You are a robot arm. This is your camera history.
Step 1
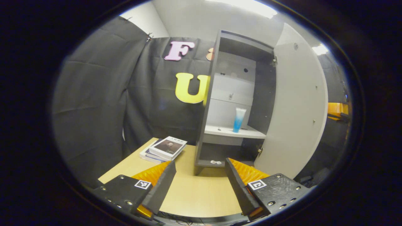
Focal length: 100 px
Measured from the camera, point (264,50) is 45 cm away.
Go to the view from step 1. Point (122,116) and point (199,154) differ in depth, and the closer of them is point (199,154).
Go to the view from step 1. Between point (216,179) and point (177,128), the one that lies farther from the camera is point (177,128).
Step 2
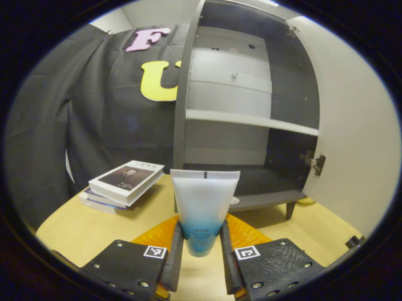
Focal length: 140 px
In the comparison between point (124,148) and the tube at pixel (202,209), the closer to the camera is the tube at pixel (202,209).
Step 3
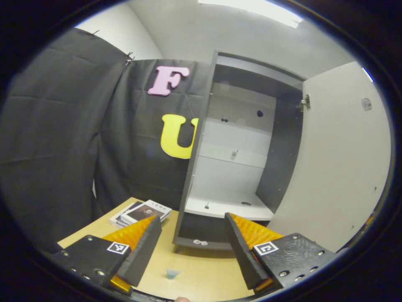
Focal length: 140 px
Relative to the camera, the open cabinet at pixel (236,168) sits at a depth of 78 cm.
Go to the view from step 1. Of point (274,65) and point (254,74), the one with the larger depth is point (254,74).
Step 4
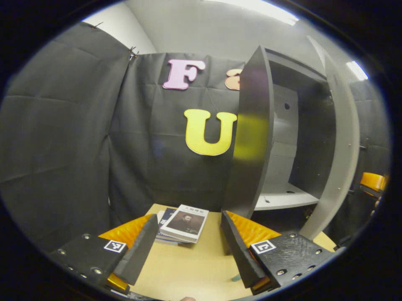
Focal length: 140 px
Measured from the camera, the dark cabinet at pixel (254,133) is 50 cm away.
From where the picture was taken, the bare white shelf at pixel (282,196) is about 51 cm away.
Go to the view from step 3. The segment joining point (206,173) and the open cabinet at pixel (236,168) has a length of 18 cm.
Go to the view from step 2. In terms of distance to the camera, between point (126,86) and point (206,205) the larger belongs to point (126,86).
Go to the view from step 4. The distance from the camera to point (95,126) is 72 cm.
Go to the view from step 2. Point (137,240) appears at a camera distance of 7 cm.
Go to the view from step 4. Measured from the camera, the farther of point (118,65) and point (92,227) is point (118,65).
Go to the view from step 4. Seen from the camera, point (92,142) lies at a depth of 70 cm.
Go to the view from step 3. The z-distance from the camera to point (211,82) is 40 cm.
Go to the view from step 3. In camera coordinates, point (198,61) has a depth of 104 cm.
